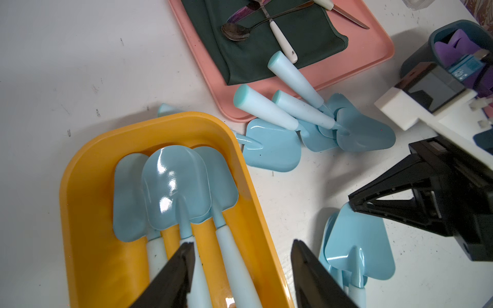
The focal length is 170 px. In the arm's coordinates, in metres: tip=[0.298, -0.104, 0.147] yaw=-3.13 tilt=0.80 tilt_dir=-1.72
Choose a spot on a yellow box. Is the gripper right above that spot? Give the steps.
Yellow box: pixel (80, 165)
Where the gripper would land: (228, 228)
Error right in the image ≈ -0.141 m
Error up in the image ≈ 0.056 m
Image right, in the arm's axes = (cos(yaw), sin(yaw)) = (cos(-3.13), sin(-3.13)) = (-1.000, -0.012)
Image up, in the arm's axes = (-sin(yaw), cos(yaw)) = (0.012, -1.000)
Move = error right × image right + error up × image up = -0.141 × (-1.000, -0.012) + 0.056 × (0.012, -1.000) = (0.142, -0.054) m
Goal = tip + move = (0.298, -0.104) + (0.142, -0.054) = (0.440, -0.158) m
Distance to move = √(0.142² + (-0.054)²) = 0.152 m
Lined up (within 0.02 m)? 0.152 ≥ 0.02, so no
